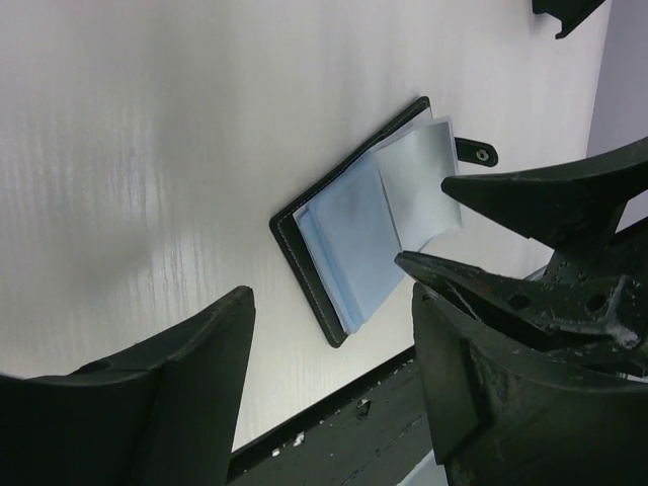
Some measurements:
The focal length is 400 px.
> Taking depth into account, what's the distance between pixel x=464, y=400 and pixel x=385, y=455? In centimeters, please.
about 28.2 cm
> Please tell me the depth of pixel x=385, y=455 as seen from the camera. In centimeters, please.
about 33.0 cm
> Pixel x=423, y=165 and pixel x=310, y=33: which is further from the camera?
pixel x=423, y=165
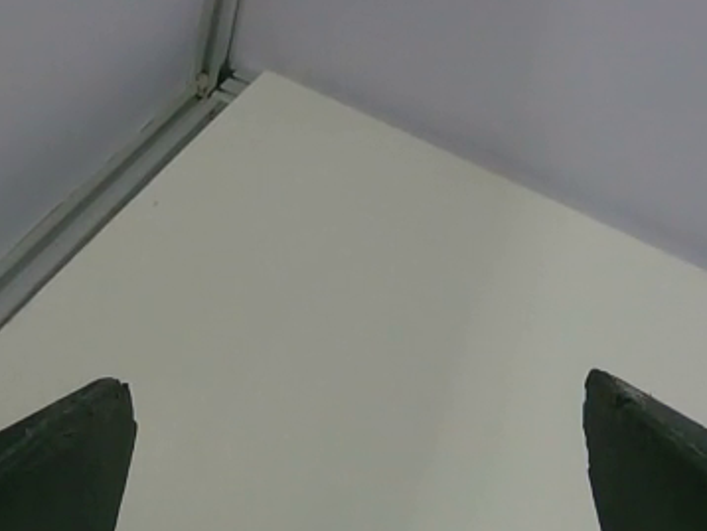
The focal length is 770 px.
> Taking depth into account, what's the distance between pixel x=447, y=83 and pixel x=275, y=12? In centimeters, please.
about 17.9 cm
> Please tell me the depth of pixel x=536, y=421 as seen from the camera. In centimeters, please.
about 53.3 cm
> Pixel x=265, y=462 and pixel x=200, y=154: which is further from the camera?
pixel x=200, y=154
